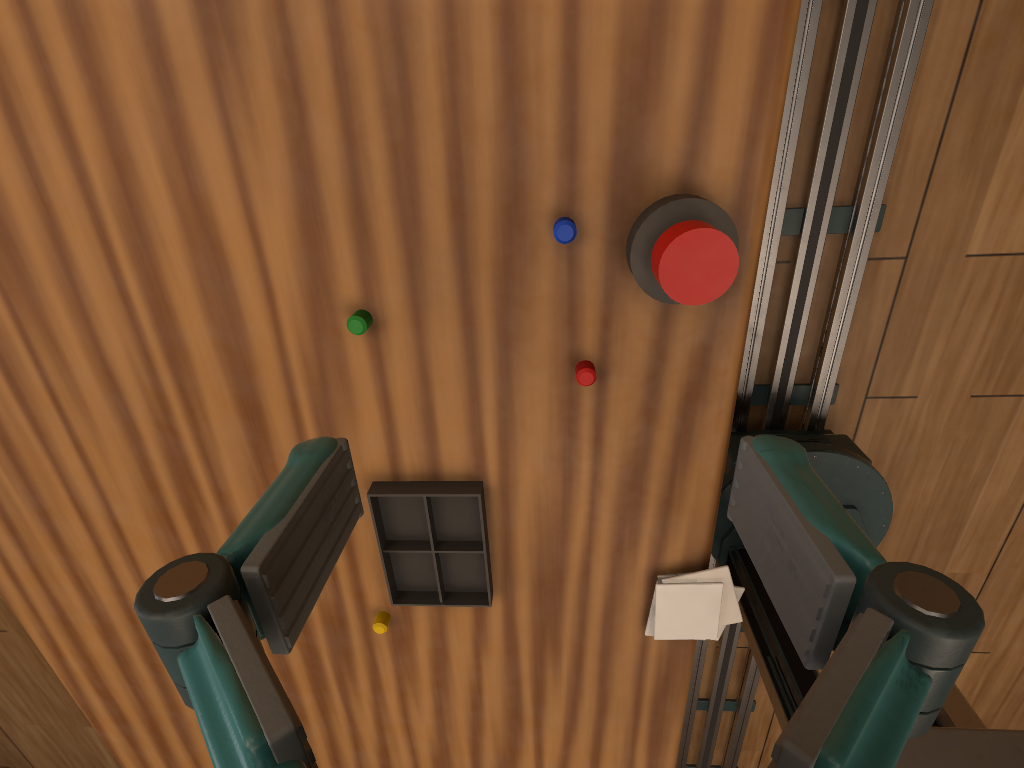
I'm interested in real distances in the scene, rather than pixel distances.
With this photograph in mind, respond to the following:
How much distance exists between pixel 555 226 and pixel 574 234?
0.018 metres

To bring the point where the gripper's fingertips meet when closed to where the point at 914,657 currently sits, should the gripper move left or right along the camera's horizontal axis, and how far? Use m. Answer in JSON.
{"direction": "right", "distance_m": 0.053}

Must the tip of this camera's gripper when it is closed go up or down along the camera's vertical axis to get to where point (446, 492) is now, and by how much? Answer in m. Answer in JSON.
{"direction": "down", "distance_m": 0.099}

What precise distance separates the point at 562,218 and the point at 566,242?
0.073 ft

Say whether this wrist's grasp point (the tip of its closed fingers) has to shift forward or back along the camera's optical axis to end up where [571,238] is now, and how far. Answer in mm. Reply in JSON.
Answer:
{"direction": "forward", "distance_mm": 313}

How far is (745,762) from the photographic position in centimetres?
214.6

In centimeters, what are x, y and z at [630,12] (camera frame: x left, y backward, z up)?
(-8.9, -39.0, 27.9)

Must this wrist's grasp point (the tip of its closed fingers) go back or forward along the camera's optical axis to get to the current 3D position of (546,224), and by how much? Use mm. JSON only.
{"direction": "forward", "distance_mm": 330}

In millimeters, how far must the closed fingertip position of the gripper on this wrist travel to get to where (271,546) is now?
64

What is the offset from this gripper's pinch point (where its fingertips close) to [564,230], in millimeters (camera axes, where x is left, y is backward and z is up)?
(-38, -310, 155)

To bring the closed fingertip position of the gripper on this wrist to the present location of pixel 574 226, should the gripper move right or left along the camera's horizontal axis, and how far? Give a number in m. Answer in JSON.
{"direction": "right", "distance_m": 0.046}

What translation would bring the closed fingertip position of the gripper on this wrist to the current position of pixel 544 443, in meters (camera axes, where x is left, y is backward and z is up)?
(-0.029, -0.436, -0.042)

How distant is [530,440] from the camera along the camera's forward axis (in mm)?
569

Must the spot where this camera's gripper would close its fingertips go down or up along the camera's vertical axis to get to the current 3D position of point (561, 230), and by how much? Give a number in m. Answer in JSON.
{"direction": "up", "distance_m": 0.155}

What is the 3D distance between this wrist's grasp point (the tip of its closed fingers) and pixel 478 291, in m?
0.381

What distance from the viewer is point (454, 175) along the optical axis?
1.477 ft

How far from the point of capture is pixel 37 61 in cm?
43.0

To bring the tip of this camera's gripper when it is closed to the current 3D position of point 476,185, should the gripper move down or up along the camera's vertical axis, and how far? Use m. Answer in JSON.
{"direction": "up", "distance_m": 0.196}

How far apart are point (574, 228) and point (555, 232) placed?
0.65 inches

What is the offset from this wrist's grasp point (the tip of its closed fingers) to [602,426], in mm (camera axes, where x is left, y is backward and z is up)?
(-90, -421, -22)
